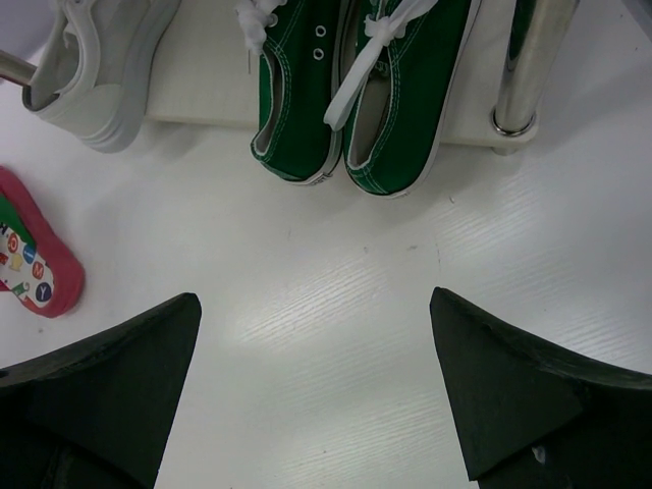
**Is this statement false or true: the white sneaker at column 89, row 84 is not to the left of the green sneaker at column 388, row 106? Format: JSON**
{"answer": "false"}

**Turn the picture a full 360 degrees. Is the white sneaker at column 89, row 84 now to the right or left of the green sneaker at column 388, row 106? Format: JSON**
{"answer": "left"}

